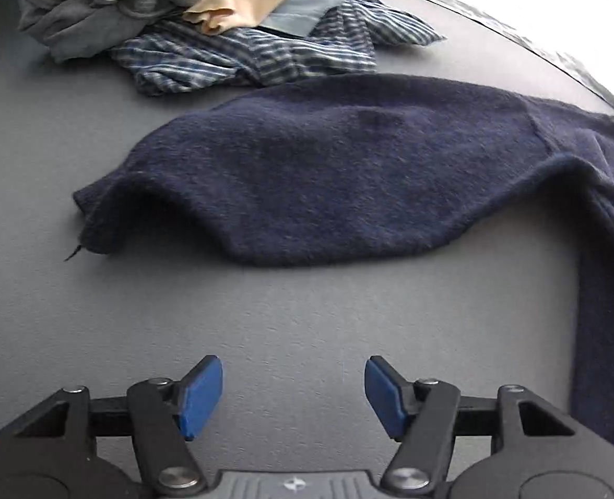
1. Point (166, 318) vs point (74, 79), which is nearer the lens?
Looks like point (166, 318).
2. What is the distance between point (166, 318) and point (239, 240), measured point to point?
About 55mm.
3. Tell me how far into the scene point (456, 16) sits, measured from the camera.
Around 507mm.
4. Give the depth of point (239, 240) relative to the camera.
203mm, roughly.
